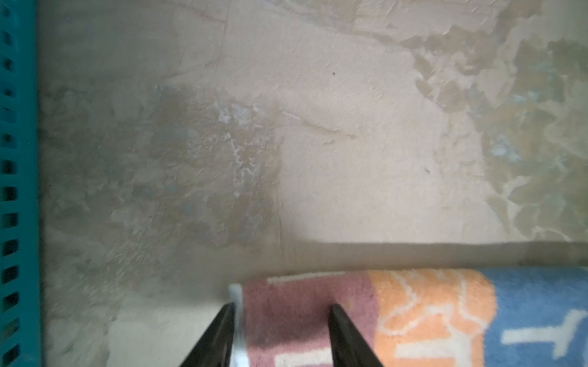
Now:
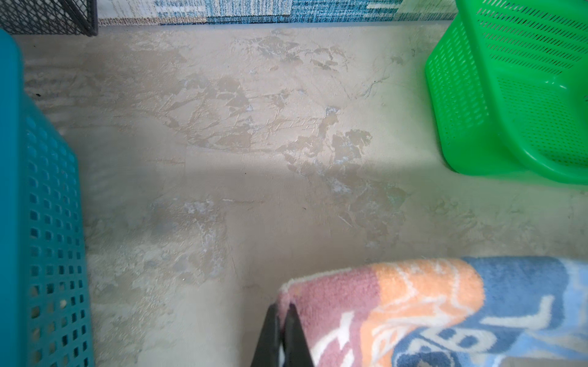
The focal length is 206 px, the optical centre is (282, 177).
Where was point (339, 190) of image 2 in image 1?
[502, 154]
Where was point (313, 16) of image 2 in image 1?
out of view
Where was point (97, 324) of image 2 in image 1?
[52, 260]
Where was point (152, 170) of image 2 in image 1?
[166, 21]
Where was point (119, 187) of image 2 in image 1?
[107, 38]
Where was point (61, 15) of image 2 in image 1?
out of view
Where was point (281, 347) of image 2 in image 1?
on the gripper
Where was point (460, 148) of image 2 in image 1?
out of view
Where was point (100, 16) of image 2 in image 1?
out of view
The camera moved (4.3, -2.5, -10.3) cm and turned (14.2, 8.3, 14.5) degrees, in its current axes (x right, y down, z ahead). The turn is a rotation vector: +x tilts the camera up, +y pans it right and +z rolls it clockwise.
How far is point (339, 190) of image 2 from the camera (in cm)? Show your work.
Same point in image 1: (502, 154)
Lens distortion: small
Without the rotation = (502, 154) rotated by (-14.2, -8.3, -14.5) degrees = (438, 161)
Disparity in x = 438 - 339 = 99 px
Pixels from centre = 438 - 282 = 156 px
Depth = (focal length * move right - pixels from centre * move ahead) / disparity = (206 * 4.3 - 156 * (-10.3)) / 99 = (885.8 - (-1606.8)) / 99 = 2492.6 / 99 = 25.2 cm
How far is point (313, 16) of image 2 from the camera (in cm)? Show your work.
Same point in image 1: out of view, so can't triangulate
Depth by eye ~ 35.1 cm
